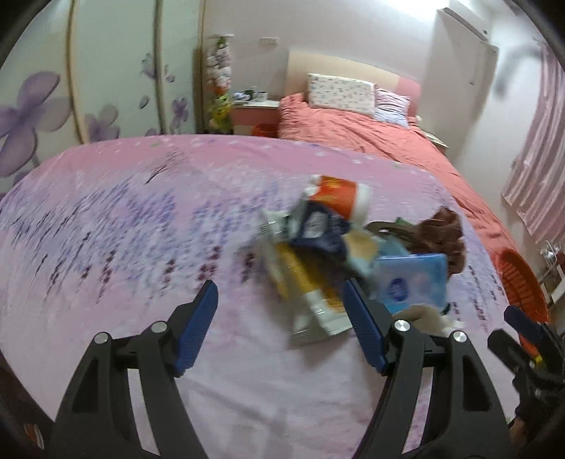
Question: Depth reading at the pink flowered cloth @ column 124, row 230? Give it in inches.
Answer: 8.9 inches.

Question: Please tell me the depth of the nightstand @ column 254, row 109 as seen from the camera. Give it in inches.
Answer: 67.9 inches.

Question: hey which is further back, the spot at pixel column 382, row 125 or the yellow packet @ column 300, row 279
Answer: The spot at pixel column 382, row 125.

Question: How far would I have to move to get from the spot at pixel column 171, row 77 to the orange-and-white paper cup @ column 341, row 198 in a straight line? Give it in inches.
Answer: 67.1 inches.

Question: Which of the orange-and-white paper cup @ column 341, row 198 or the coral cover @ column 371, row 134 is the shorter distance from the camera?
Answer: The orange-and-white paper cup.

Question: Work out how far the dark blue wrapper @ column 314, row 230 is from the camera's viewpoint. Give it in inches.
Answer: 7.9 inches.

